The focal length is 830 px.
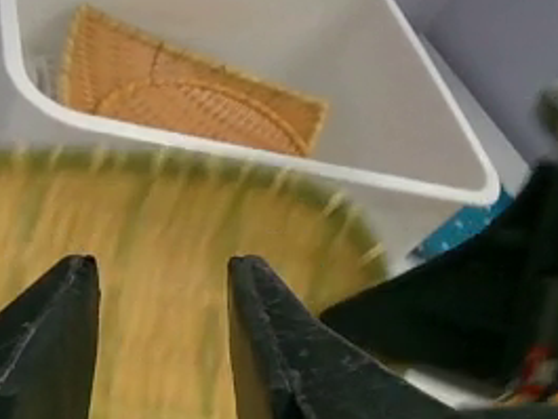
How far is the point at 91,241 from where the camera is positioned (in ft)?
1.098

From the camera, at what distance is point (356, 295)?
0.364m

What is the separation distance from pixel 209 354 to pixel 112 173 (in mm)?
85

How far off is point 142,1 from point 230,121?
0.396ft

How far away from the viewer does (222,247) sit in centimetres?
35.5

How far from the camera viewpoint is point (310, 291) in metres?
0.371

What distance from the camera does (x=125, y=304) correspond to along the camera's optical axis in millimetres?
337

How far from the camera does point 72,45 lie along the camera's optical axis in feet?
2.023

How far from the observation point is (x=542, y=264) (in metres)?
0.340

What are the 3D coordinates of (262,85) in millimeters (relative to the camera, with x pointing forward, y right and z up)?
(690, -16, 104)

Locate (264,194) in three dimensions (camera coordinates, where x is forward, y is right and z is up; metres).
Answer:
(0.359, -0.007, 0.007)

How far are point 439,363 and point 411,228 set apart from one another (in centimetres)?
20.8

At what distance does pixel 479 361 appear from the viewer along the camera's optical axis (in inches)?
13.70

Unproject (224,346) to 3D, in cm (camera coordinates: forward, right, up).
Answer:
(34.7, -2.4, -5.7)

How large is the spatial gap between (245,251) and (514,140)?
0.757 meters

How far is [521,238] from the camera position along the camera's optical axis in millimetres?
351

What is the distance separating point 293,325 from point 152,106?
22.25 inches
